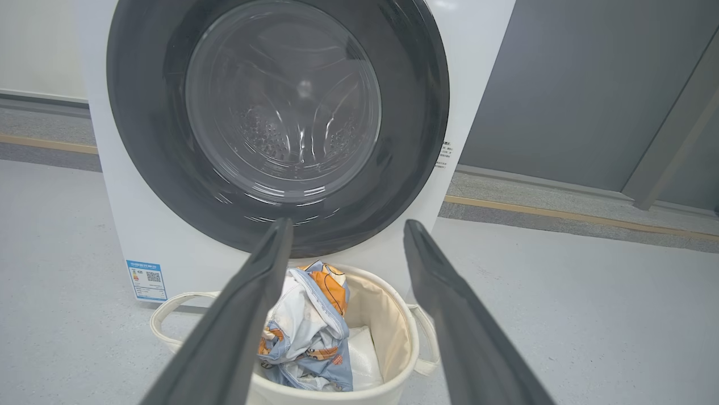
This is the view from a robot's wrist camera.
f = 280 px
What is the distance between the camera and the spot at pixel (473, 247)?
A: 113.2 cm
B: 225.8 cm
A

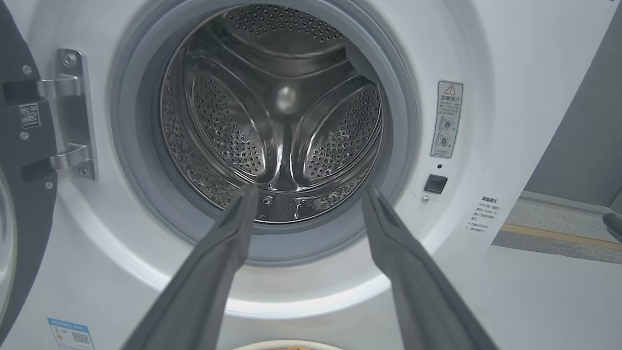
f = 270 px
What is the distance between the camera and the hinge near (72, 116)?
A: 57.0 cm
B: 26.6 cm
B

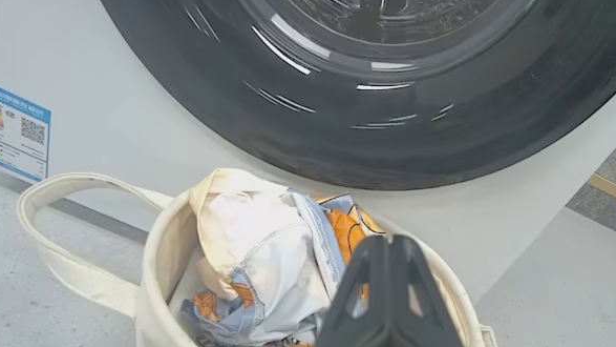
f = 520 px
What is the distance between the camera and the spot at pixel (215, 277)?
A: 10.1 cm
B: 21.6 cm
C: 46.5 cm
C

